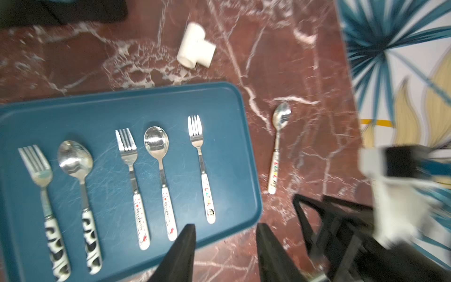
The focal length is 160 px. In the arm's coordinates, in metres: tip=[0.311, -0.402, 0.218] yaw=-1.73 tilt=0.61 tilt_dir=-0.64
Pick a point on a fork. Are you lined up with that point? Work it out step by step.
Fork: at (126, 142)
Where the gripper would land, going straight down: (191, 177)
Error right in the picture ≈ -0.106 m
Error up in the picture ≈ 0.059 m
Picture right, in the arm's axes = (cos(yaw), sin(yaw)) = (cos(-1.73), sin(-1.73)) = (-0.159, -0.987)
Picture up, in the arm's axes = (-sin(yaw), cos(yaw)) = (0.987, -0.159)
Move = error right × picture right + error up × picture up = -0.106 × (-0.159, -0.987) + 0.059 × (0.987, -0.159) = (0.075, 0.095) m
Goal = tip + move = (0.311, -0.402) + (0.075, 0.095) = (0.386, -0.307) m
Length of the move = √(0.075² + 0.095²) = 0.121 m
Lined up (within 0.02 m)? 0.121 ≥ 0.02, so no
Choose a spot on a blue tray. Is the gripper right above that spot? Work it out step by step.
Blue tray: at (82, 119)
Where the gripper would land, going straight down: (191, 177)
Error right in the picture ≈ -0.168 m
Error up in the picture ≈ 0.094 m
Picture right, in the arm's axes = (cos(yaw), sin(yaw)) = (cos(-1.73), sin(-1.73)) = (-0.159, -0.987)
Picture up, in the arm's axes = (-sin(yaw), cos(yaw)) = (0.987, -0.159)
Move = error right × picture right + error up × picture up = -0.168 × (-0.159, -0.987) + 0.094 × (0.987, -0.159) = (0.119, 0.151) m
Goal = tip + move = (0.311, -0.402) + (0.119, 0.151) = (0.430, -0.251) m
Length of the move = √(0.119² + 0.151²) = 0.192 m
Lined up (within 0.02 m)? 0.192 ≥ 0.02, so no
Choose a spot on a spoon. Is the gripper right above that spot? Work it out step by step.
Spoon: at (75, 161)
Where the gripper would land, going straight down: (191, 177)
Error right in the picture ≈ -0.163 m
Error up in the picture ≈ 0.033 m
Picture right, in the arm's axes = (cos(yaw), sin(yaw)) = (cos(-1.73), sin(-1.73)) = (-0.159, -0.987)
Picture up, in the arm's axes = (-sin(yaw), cos(yaw)) = (0.987, -0.159)
Move = error right × picture right + error up × picture up = -0.163 × (-0.159, -0.987) + 0.033 × (0.987, -0.159) = (0.058, 0.156) m
Goal = tip + move = (0.311, -0.402) + (0.058, 0.156) = (0.369, -0.246) m
Length of the move = √(0.058² + 0.156²) = 0.166 m
Lined up (within 0.02 m)? 0.166 ≥ 0.02, so no
